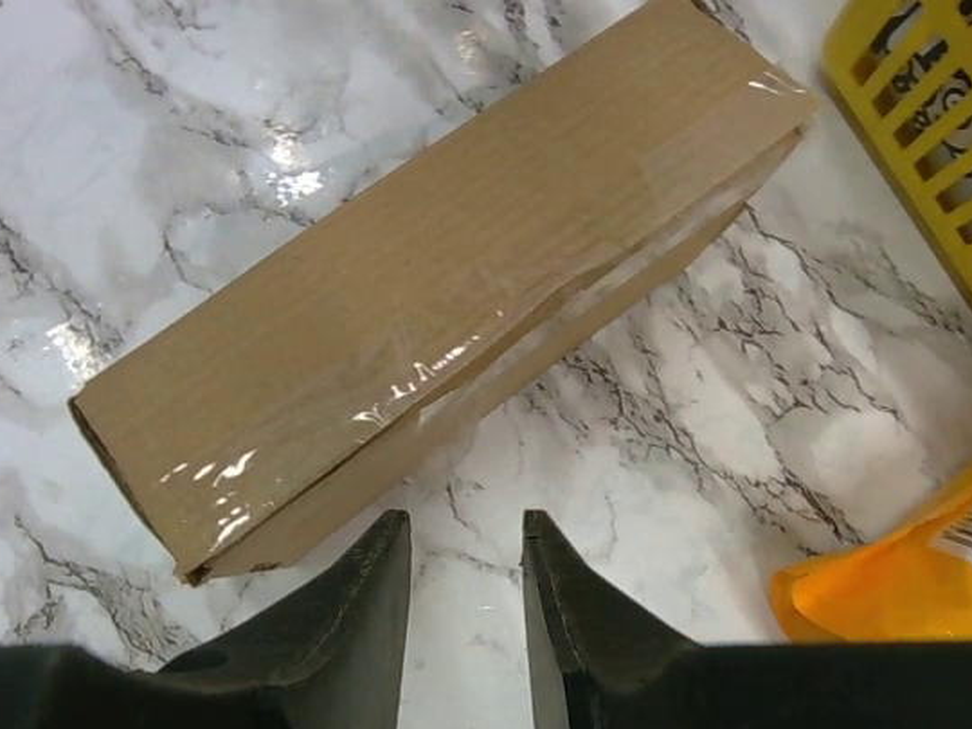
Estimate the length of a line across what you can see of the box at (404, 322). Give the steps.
Real size ≈ 17.6 cm
Edges: (135, 510), (772, 67)
Size in pixels = √((772 − 135)² + (510 − 67)²) = 776 px
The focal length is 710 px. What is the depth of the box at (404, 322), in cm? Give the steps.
Depth = focal length × real size ÷ size in pixels = 710 × 17.6 ÷ 776 = 16.1 cm
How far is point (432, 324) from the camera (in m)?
0.153
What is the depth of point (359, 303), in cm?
15.5
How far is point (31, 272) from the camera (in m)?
0.243
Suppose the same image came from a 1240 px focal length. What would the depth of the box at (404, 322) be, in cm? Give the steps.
Depth = focal length × real size ÷ size in pixels = 1240 × 17.6 ÷ 776 = 28.1 cm
